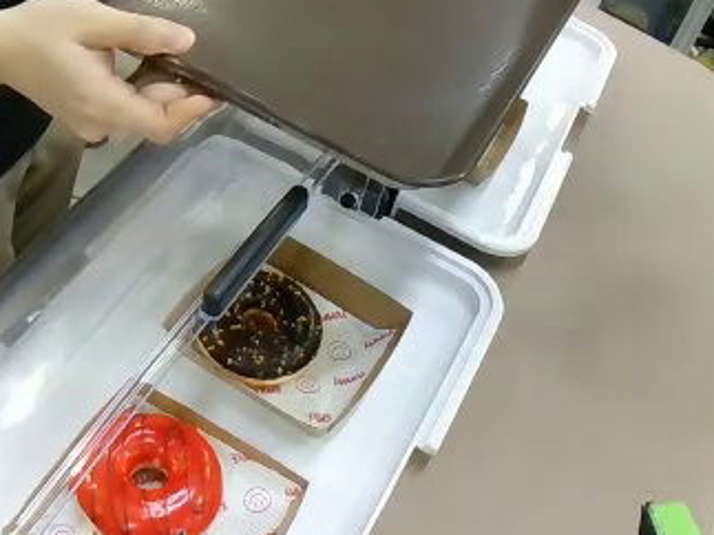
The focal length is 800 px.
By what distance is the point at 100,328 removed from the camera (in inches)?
22.29

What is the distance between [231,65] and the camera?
483 millimetres

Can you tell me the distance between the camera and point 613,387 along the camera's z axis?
65.0cm

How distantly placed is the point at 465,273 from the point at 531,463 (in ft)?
0.545

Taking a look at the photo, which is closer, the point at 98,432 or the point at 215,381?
the point at 98,432

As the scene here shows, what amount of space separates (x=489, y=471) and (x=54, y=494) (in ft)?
1.015

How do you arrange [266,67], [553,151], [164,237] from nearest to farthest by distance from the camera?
[266,67], [164,237], [553,151]

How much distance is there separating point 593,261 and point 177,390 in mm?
409

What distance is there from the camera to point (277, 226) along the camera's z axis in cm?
40.6

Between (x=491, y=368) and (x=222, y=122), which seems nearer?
(x=491, y=368)

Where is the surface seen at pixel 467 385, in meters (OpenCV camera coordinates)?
(0.082, 0.087, 0.585)

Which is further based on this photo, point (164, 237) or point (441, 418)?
point (164, 237)

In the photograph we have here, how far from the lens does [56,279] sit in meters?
0.558

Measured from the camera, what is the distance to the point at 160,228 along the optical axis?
623 millimetres

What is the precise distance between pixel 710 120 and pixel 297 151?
58.0 cm

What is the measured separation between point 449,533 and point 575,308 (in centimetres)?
25.5

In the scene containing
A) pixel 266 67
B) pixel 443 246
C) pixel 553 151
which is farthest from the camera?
pixel 553 151

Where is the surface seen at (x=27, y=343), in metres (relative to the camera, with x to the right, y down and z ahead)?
(-0.233, 0.052, 0.532)

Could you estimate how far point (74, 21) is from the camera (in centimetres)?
40.5

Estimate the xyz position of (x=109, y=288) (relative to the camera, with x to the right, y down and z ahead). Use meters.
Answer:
(-0.186, 0.015, 0.582)

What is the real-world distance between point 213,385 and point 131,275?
4.40 inches

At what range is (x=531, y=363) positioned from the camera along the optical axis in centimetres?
64.5

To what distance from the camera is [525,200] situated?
2.469 ft
